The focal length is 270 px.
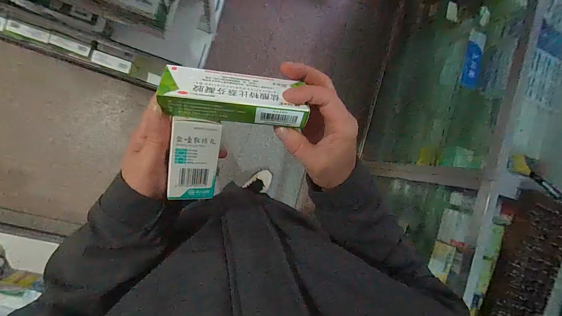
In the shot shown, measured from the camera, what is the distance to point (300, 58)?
4.710 feet

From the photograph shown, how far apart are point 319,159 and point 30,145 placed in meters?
1.501

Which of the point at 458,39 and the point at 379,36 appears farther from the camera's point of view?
the point at 379,36

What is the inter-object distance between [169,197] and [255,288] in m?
0.124

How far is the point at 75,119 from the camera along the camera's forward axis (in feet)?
3.996

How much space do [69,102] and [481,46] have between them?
1.743 metres

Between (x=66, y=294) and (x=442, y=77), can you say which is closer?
(x=66, y=294)

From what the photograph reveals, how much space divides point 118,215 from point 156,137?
0.287 ft

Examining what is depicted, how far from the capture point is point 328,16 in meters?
1.683

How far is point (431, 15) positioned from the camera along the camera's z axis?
139.8cm

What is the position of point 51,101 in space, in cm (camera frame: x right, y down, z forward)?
(-101.7, -24.9, 118.0)

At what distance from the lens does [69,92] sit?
3.876 ft

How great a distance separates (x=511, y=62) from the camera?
2.915ft

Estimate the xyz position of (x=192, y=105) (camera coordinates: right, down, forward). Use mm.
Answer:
(-81, -48, 245)

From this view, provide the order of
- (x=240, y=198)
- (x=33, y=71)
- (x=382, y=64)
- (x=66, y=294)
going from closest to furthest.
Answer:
(x=66, y=294) → (x=240, y=198) → (x=33, y=71) → (x=382, y=64)

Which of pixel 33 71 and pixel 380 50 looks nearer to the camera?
pixel 33 71

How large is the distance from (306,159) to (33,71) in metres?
1.433

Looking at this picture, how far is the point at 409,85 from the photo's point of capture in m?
1.439

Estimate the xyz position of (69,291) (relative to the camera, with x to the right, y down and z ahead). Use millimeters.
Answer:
(-201, 126, 253)

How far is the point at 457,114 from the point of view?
112.0 cm

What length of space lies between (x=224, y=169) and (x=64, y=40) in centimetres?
107.6

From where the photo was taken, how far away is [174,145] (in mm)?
250

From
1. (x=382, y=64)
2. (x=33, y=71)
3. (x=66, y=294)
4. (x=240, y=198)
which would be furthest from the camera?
(x=382, y=64)
